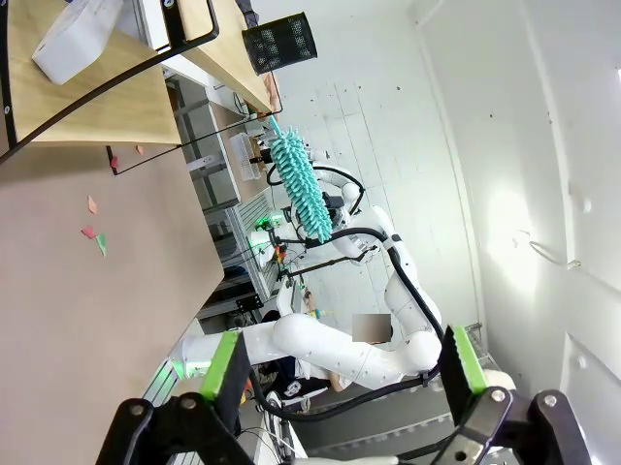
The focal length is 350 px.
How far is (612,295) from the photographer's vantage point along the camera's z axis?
144.7 centimetres

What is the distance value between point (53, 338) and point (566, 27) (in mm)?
2180

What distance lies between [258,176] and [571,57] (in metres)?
2.015

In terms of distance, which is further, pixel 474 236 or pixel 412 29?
pixel 474 236

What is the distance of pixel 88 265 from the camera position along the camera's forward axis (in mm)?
486

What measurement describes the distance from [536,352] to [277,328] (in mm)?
2755

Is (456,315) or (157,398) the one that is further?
(456,315)

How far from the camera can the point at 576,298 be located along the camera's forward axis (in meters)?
1.837

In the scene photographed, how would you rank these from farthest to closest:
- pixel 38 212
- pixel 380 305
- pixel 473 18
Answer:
pixel 380 305
pixel 473 18
pixel 38 212

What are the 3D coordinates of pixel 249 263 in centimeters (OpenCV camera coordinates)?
(-35.6, 14.8, 201.8)

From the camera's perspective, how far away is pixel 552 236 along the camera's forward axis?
78.93 inches

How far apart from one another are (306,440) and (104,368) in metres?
3.079

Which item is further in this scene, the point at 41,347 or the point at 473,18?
the point at 473,18

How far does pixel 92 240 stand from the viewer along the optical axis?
0.511 metres

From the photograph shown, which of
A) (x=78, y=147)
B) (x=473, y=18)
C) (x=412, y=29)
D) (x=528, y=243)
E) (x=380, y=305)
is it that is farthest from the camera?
(x=380, y=305)

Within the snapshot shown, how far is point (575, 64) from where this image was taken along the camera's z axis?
1255 mm

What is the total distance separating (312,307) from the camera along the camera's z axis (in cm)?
311.1

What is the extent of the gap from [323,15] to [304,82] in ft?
2.472

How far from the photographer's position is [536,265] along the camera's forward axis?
2321 mm

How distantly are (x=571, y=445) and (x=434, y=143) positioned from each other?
3.644 metres

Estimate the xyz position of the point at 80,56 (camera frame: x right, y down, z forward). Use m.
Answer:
(-0.204, -0.161, 0.233)

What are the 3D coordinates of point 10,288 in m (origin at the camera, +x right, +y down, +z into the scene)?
(-0.370, 0.061, 0.315)

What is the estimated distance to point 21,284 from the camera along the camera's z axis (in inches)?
13.22
